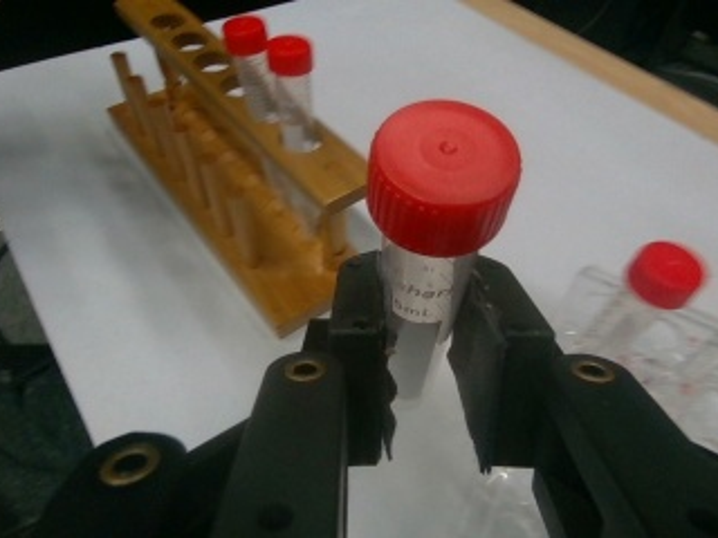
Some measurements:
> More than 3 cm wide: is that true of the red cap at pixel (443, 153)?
no
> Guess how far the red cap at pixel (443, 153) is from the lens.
Approximately 5 cm.
